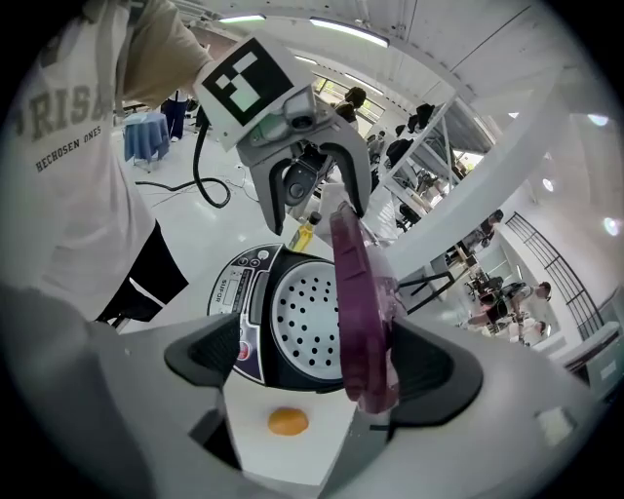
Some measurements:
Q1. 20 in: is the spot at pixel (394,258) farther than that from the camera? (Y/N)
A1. Y

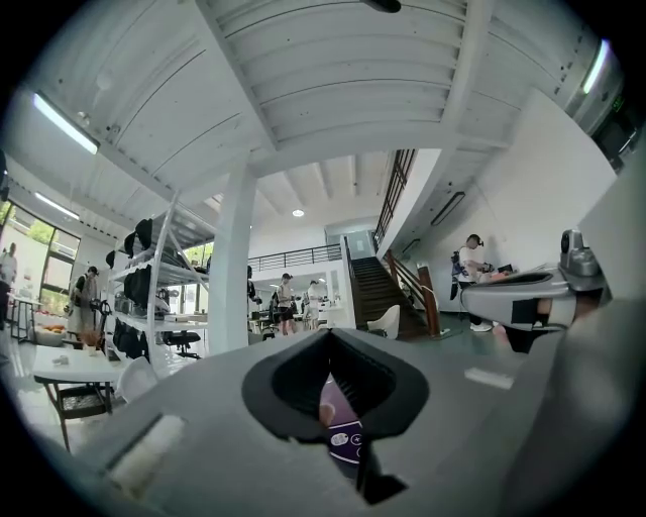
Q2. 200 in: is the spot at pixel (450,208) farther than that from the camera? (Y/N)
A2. N

